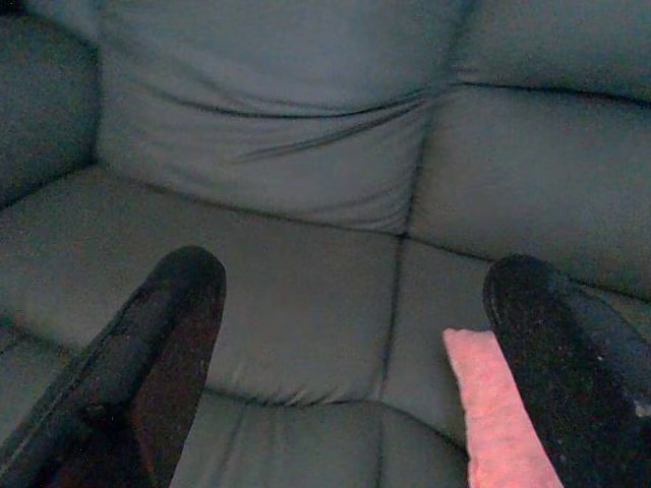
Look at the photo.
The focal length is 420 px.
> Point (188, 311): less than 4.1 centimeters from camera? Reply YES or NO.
NO
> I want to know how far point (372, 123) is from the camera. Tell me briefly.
57.6 centimeters from the camera.
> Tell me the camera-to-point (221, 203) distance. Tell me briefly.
I'd say 61.1 centimeters.
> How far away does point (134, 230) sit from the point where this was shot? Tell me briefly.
Close to 55.1 centimeters.
